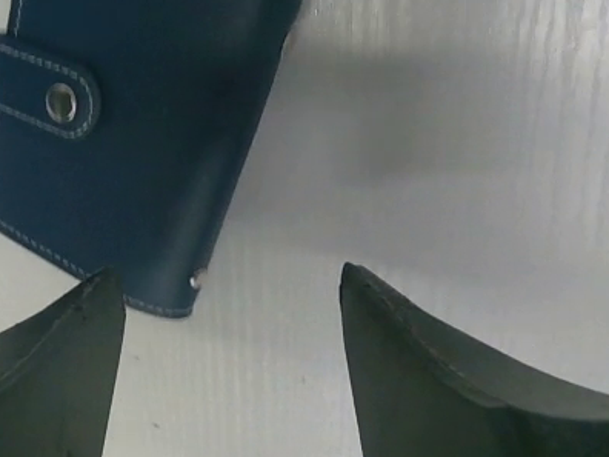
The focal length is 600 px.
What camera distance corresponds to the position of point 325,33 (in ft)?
0.544

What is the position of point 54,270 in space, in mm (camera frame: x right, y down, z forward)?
(-90, 15, 208)

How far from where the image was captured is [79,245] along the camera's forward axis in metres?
0.184

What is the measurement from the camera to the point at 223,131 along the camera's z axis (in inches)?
6.49

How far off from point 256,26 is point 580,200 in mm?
101

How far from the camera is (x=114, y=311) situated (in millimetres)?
130

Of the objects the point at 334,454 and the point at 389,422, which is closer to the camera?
the point at 389,422

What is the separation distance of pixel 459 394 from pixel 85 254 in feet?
0.461

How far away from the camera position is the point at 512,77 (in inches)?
6.42

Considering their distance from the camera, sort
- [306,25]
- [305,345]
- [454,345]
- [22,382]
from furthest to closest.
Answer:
[305,345], [306,25], [454,345], [22,382]

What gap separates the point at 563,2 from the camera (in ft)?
0.508

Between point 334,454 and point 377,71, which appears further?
point 334,454

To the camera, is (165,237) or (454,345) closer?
(454,345)

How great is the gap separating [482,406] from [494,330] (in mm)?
127

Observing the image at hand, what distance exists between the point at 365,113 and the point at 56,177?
0.095m

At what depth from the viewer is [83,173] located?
174mm

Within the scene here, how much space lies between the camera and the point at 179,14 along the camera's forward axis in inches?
6.06

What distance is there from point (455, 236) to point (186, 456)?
13.3 centimetres

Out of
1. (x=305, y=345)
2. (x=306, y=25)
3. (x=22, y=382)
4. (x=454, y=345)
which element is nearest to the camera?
(x=22, y=382)

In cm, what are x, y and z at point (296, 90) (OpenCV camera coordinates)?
(-0.3, -4.1, 17.3)

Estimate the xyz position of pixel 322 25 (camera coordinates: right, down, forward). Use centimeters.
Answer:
(0.5, -5.7, 16.5)

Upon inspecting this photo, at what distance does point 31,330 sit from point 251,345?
0.117 metres

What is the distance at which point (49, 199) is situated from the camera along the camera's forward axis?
180mm
